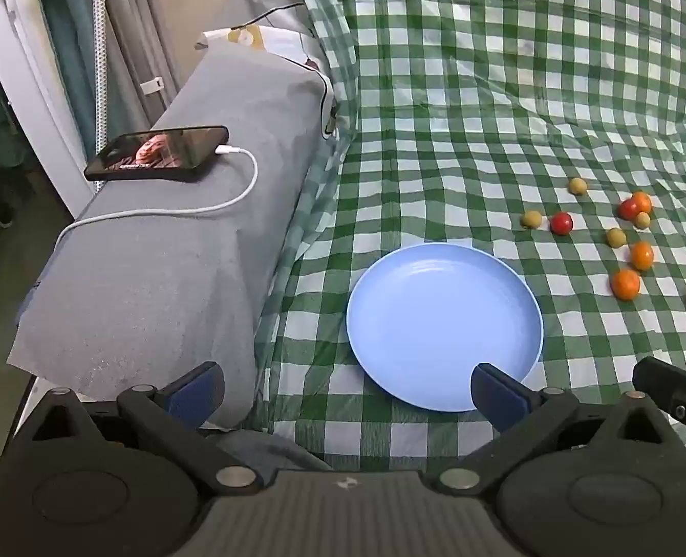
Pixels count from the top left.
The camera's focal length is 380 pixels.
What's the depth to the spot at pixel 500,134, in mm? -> 593mm
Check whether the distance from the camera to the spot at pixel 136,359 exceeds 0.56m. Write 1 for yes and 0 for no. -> 0
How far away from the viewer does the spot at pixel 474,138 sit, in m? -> 0.595m
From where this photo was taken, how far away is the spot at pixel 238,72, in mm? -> 450mm
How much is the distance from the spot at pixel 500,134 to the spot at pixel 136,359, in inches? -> 24.9in
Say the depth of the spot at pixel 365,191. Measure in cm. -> 52.6cm
